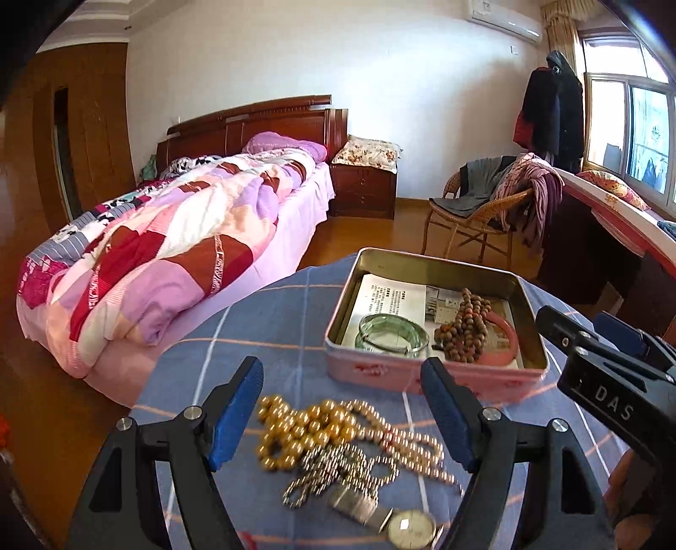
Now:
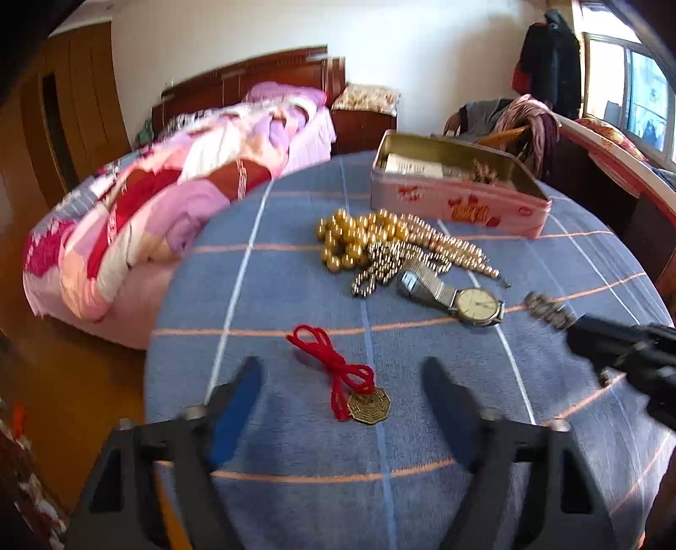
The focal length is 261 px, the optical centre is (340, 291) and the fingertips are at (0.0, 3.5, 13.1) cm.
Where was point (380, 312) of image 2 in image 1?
[309, 524]
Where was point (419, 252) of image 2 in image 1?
[363, 458]
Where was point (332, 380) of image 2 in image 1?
out of view
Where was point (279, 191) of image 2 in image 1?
[227, 336]
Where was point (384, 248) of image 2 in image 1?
[322, 456]
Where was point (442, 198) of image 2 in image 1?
[410, 376]
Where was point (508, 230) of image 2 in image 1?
[488, 400]
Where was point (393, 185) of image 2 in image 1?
[349, 362]
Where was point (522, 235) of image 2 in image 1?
[506, 402]
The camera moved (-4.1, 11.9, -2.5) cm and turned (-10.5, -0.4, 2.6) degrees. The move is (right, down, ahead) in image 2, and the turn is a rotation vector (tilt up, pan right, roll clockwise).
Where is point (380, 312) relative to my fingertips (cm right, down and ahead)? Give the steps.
Same point in image 1: (309, 524)
Lens distortion: too large to triangulate
Estimated depth ~ 17.2 cm
Right of the camera = (x - centre x) * depth / focal length = (380 - 340) * 17.2 / 261 = 2.6 cm
Down from the camera = (y - centre y) * depth / focal length = (312 - 291) * 17.2 / 261 = 1.4 cm
Offset = (right, down, depth) - fingertips = (2.6, 1.4, 17.2) - (0.0, 3.5, 13.1) = (2.6, -2.1, 4.1) cm
Between the fingers? no
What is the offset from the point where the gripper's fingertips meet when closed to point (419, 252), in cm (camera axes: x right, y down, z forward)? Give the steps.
Same point in image 1: (363, 458)
Lens distortion: too large to triangulate
Estimated depth ~ 19.8 cm
Right of the camera ~ 6.2 cm
Down from the camera ~ -3.1 cm
Offset = (right, down, depth) - fingertips = (6.2, -3.1, 19.8) - (0.0, 3.5, 13.1) = (6.2, -6.6, 6.7) cm
Between the fingers? no
